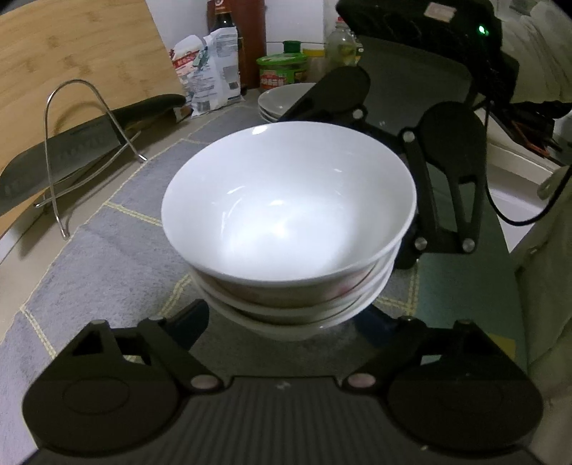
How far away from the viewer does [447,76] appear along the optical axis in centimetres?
11.2

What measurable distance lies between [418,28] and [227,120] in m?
0.35

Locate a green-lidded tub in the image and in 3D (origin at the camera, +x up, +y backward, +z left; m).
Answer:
(282, 68), at (0.319, -0.445, 0.009)

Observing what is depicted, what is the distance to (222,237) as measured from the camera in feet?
0.42

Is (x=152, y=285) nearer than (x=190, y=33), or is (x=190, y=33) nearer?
(x=152, y=285)

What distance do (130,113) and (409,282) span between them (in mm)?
338

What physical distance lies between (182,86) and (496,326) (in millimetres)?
480

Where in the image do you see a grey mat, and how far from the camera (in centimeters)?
[107,250], 20.2 centimeters

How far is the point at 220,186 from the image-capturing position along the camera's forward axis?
0.13 m

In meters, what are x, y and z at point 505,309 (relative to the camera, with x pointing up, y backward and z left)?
(-0.056, -0.146, -0.163)

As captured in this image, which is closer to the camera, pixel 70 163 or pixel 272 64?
pixel 70 163

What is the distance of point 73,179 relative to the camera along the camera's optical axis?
0.24m

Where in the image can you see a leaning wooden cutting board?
(72, 47)

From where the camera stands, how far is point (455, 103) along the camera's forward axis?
0.12m

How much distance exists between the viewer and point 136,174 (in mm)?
296

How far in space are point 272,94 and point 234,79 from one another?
129 mm

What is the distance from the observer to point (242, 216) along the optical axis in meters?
0.14

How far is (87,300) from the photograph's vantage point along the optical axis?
6.48 inches

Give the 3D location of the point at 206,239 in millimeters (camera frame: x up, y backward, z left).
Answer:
(-2, -122, 38)

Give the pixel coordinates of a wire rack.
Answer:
(72, 143)
